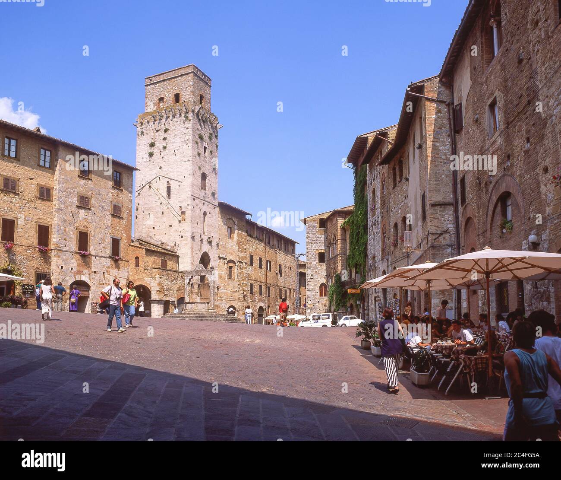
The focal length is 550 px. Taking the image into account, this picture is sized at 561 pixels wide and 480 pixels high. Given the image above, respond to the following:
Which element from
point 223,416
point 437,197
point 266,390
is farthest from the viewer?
point 437,197

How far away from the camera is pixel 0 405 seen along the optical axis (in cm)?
631

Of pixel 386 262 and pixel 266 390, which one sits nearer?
pixel 266 390

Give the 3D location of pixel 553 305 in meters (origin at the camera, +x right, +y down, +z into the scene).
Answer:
(5.70, 1.36, 11.48)

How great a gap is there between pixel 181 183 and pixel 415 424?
41055 mm

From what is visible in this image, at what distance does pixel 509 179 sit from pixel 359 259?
24086 mm

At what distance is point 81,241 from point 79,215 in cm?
168

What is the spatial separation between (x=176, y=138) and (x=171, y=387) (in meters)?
41.0

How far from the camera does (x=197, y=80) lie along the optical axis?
48688 mm

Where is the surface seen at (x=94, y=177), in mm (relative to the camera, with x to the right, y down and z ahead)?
(-12533, -4192, 37156)

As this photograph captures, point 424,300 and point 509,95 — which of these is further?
point 424,300

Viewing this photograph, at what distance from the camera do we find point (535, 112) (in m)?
12.2

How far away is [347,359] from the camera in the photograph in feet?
46.4

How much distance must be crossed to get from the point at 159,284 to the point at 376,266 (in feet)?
56.2

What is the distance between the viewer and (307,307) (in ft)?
173

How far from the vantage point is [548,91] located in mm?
11562

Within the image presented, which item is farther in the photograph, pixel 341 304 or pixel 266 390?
pixel 341 304

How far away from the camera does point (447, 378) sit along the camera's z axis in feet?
32.6

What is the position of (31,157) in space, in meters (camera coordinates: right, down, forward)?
(-14.83, -4.88, 32.78)

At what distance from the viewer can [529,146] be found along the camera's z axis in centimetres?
1253

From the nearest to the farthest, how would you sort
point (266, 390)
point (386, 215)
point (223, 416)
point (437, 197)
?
point (223, 416) → point (266, 390) → point (437, 197) → point (386, 215)

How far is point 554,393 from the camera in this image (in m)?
4.87

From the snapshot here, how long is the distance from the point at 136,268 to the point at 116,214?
4455 millimetres
